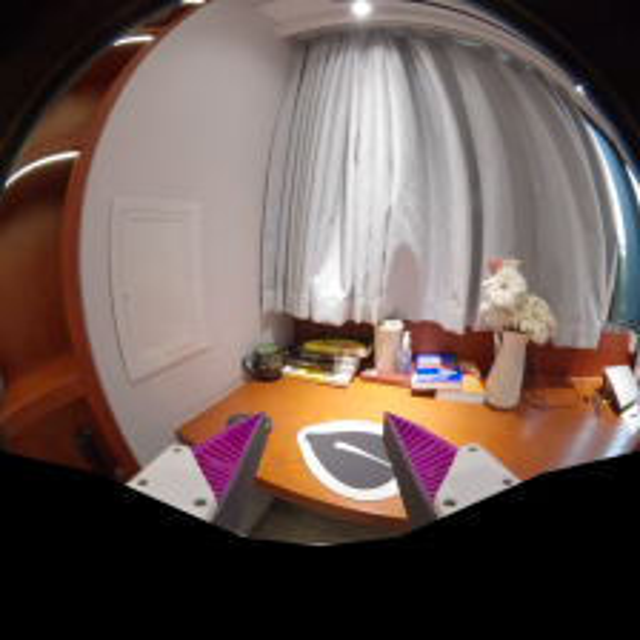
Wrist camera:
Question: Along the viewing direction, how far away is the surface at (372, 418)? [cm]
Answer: 56.6 centimeters

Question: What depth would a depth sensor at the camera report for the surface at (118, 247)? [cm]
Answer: 32.3 centimeters

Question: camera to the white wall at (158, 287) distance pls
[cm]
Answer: 43.1 centimeters

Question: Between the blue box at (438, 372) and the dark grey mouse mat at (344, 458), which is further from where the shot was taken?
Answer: the blue box

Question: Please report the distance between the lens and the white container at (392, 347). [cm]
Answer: 73.8 centimeters

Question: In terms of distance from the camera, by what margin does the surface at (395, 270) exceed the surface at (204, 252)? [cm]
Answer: 12.0 centimeters

